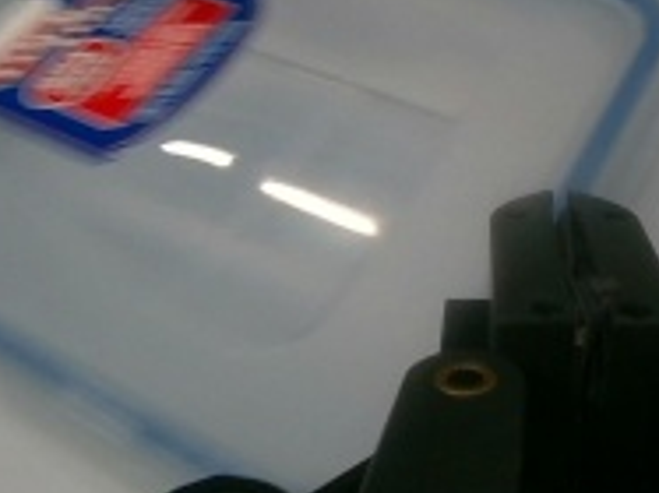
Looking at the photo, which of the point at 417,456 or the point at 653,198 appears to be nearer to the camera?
the point at 417,456

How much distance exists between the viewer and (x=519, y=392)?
0.07 metres

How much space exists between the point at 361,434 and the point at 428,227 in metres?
0.05

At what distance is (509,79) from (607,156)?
3.4cm

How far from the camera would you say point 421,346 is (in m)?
0.17

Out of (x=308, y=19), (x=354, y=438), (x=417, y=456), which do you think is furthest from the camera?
(x=308, y=19)

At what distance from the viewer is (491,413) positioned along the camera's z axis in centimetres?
6.8

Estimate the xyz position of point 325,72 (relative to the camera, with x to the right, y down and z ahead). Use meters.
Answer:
(0.000, -0.046, 0.204)

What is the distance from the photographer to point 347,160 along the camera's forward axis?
0.635ft

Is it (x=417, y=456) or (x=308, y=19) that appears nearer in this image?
(x=417, y=456)

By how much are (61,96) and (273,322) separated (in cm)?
8.6

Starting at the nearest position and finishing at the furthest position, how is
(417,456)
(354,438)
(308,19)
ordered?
1. (417,456)
2. (354,438)
3. (308,19)

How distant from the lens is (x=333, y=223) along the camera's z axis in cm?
18.8

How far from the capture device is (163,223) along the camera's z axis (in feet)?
0.64

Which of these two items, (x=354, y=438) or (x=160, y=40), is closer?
(x=354, y=438)

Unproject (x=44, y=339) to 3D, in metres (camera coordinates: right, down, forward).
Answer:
(-0.064, 0.021, 0.192)

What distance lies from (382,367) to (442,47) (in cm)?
8.7

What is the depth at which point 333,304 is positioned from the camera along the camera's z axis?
0.591 ft

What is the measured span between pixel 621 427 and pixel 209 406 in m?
0.12

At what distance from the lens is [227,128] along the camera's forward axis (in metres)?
0.20

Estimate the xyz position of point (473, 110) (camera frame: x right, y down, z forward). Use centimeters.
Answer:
(3.7, -3.5, 19.2)

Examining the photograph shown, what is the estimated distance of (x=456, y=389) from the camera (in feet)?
0.24

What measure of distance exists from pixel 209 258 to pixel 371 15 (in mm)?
79
